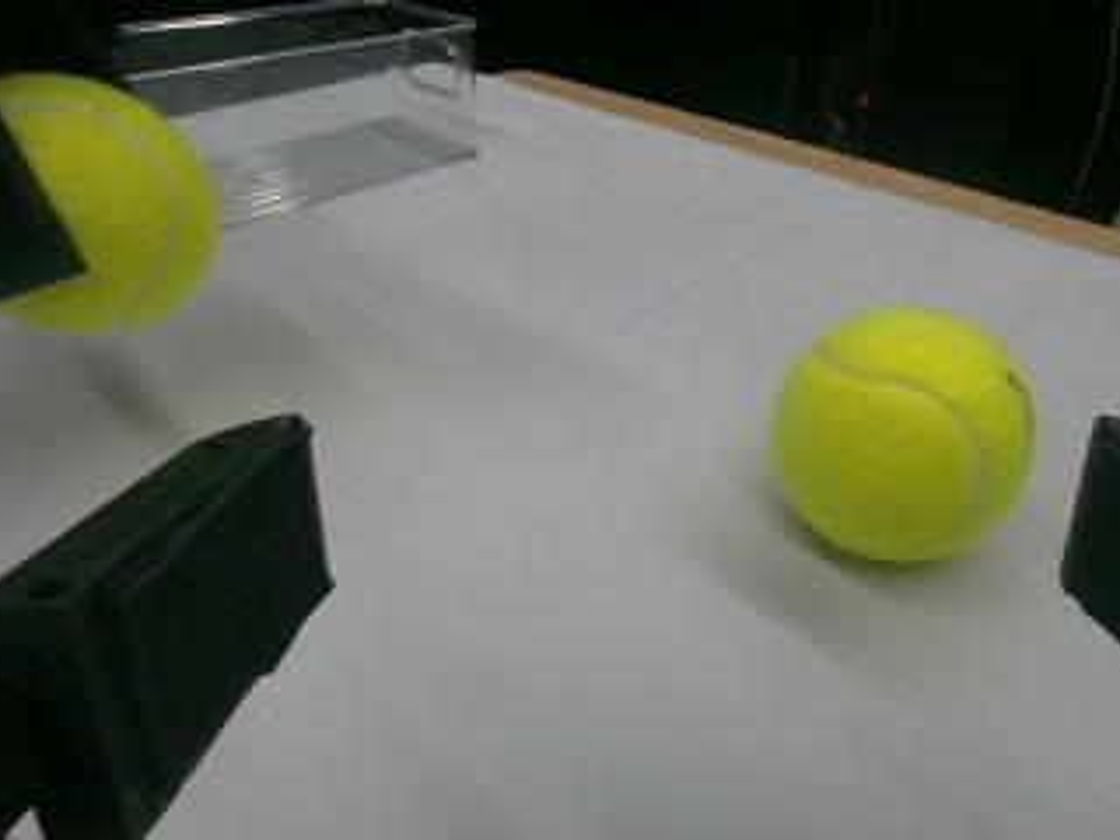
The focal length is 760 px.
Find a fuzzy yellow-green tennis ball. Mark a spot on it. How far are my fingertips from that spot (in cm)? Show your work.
Where the fingertips would meet: pixel (688, 464), depth ≈ 11.2 cm
Fuzzy yellow-green tennis ball: pixel (117, 166), depth ≈ 18.3 cm
Ahead = object depth − fingertip depth = 18.3 − 11.2 = 7.1 cm
Right of the fingertips ≈ -13.3 cm
Down from the fingertips ≈ -6.8 cm
Total distance = √(ahead² + right² + down²) = √(7.1² + (-13.3)² + (-6.8)²) = 16.5 cm
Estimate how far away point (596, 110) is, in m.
0.535
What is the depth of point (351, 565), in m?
0.202
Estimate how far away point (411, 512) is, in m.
0.218
